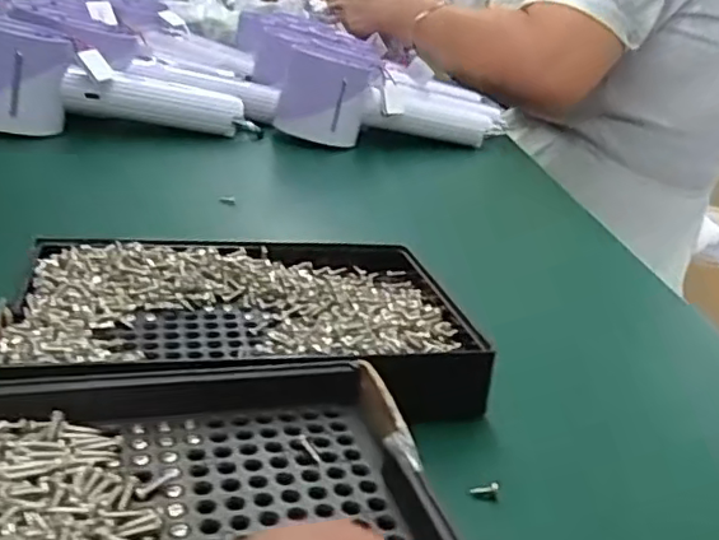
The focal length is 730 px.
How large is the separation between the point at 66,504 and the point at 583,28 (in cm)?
65.7

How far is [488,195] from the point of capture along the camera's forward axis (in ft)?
1.975

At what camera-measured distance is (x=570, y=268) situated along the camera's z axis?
648mm

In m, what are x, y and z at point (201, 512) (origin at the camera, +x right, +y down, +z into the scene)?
(-0.033, 0.051, 0.157)

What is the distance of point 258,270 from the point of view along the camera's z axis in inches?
10.26

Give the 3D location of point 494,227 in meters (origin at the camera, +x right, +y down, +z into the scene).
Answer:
(0.115, -0.036, 0.619)

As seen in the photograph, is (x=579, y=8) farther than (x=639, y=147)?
No

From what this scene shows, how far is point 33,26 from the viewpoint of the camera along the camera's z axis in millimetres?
474

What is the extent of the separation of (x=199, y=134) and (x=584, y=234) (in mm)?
338

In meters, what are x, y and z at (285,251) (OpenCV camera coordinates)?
(-0.028, -0.007, 0.278)

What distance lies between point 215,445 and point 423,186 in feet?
1.395

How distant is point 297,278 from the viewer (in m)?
0.260

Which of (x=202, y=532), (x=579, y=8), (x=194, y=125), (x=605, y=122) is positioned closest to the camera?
(x=202, y=532)

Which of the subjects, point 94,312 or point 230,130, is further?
point 230,130

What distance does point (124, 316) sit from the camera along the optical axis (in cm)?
22.9

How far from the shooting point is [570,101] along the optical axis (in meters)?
0.759

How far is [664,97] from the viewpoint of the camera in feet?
2.540

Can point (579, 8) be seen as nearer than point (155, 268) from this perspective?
No

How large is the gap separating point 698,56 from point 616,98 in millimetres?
97

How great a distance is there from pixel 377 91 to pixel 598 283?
0.900ft

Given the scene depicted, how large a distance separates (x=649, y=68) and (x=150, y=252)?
65.8cm

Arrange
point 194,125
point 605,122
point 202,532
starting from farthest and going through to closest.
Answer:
1. point 605,122
2. point 194,125
3. point 202,532

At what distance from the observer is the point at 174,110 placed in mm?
499
